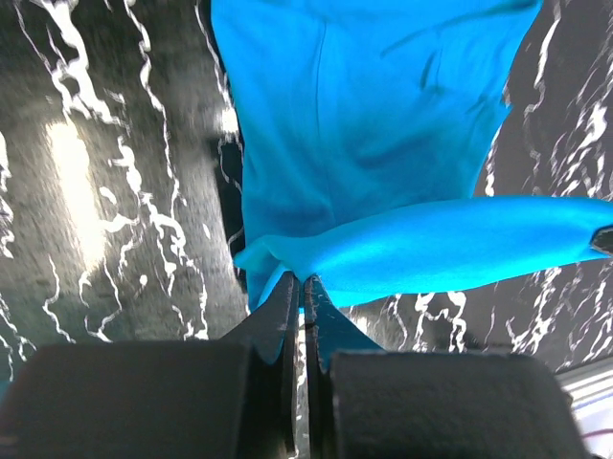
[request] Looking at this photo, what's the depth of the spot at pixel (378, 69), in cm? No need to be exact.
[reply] 27 centimeters.
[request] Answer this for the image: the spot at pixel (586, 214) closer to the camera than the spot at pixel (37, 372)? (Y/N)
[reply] N.
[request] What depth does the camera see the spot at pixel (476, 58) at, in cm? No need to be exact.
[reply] 29 centimeters.
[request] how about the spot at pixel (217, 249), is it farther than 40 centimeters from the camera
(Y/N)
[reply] N.
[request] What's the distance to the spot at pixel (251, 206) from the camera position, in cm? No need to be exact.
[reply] 27 centimeters.
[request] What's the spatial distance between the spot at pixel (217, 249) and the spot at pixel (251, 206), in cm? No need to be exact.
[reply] 4 centimeters.
